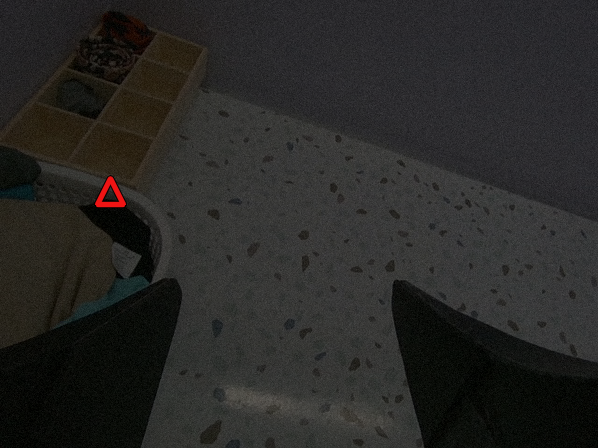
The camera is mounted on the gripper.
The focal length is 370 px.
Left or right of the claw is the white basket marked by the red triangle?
Left
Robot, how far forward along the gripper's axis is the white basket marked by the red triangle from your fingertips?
Around 20.1 centimetres
